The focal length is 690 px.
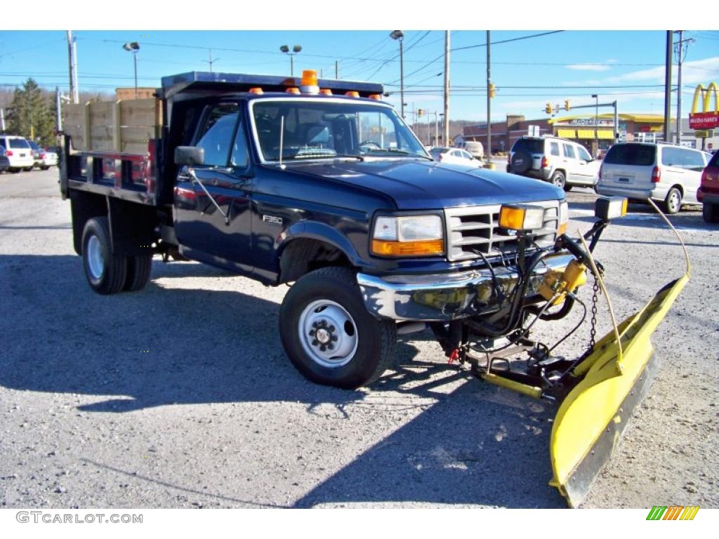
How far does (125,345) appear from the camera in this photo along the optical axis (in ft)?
18.9

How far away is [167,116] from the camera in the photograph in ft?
20.7

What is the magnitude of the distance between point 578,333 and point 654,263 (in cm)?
393

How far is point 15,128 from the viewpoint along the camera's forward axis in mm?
72938

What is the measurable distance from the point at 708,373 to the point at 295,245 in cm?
309

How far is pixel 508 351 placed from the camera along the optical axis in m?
4.73

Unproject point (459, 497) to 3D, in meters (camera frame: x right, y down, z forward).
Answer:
(0.48, 1.10, 3.36)

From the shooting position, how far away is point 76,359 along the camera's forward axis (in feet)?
17.7

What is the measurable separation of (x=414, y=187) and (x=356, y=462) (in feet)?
5.71

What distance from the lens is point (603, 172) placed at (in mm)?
17312

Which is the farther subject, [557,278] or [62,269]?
[62,269]

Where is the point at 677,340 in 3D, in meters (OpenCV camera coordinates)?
(2.62, 0.58, 5.71)

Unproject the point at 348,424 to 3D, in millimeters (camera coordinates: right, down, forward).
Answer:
(-65, 931, 4176)

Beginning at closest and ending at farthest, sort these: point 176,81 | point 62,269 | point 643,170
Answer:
point 176,81
point 62,269
point 643,170

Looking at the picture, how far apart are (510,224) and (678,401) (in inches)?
65.7

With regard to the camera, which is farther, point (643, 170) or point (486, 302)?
point (643, 170)

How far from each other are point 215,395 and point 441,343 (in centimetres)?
156

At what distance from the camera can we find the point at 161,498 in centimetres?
331

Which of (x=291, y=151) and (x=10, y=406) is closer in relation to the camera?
(x=10, y=406)

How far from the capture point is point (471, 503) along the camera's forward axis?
130 inches

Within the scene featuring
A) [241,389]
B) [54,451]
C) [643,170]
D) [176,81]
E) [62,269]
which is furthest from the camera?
[643,170]

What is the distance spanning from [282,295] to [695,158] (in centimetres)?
1456

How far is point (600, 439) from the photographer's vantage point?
3533mm
